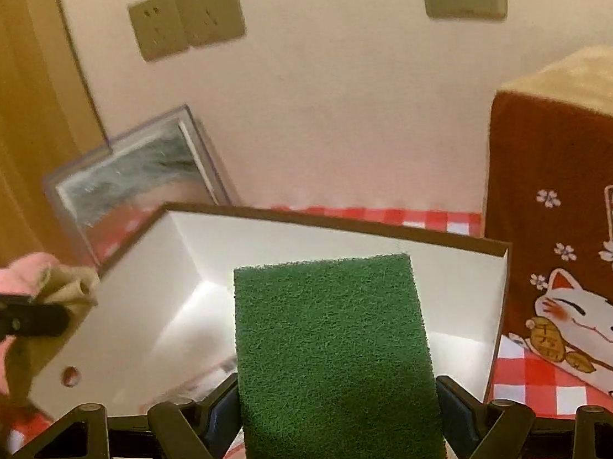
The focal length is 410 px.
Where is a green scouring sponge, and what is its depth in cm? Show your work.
Position in the image: (340, 409)
Edge pixels: (240, 391), (431, 374)
Apparent span = sqrt((431 - 240)^2 + (391 - 374)^2) = 192 px
Actual span: about 5.9 cm
Distance from the camera = focal length * actual span / apparent span = 410 * 5.9 / 192 = 12.6 cm
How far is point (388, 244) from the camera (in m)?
0.322
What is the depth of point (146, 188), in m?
0.480
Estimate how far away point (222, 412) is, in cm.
10.8
